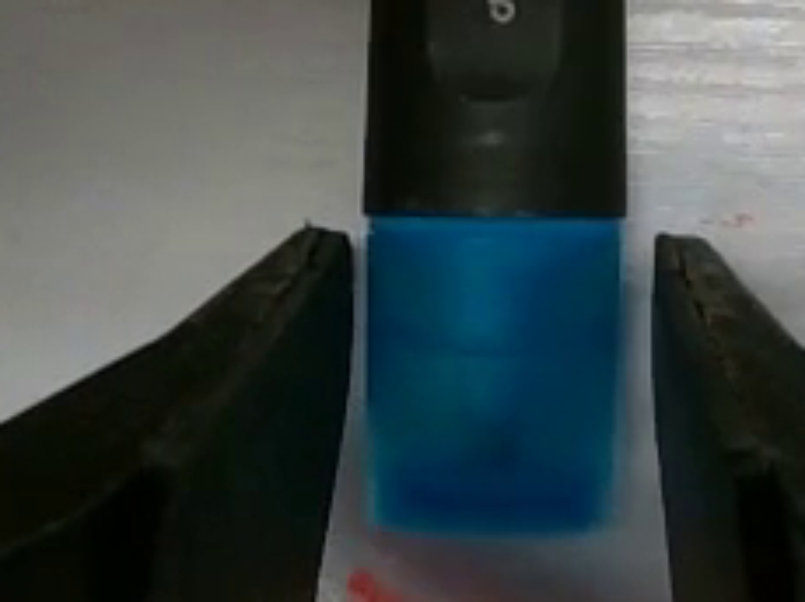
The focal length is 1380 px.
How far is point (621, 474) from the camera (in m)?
0.15
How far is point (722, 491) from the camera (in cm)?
8.1
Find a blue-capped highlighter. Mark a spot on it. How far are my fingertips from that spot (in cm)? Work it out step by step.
Where the fingertips would meet: pixel (494, 266), depth ≈ 14.9 cm
Blue-capped highlighter: pixel (495, 12), depth ≈ 13.9 cm
Ahead = object depth − fingertip depth = 13.9 − 14.9 = -1.0 cm
Right of the fingertips ≈ 0.0 cm
Down from the fingertips ≈ -2.7 cm
Straight-line distance = √(ahead² + right² + down²) = √((-1.0)² + 0.0² + (-2.7)²) = 2.9 cm
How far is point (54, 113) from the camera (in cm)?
15.7
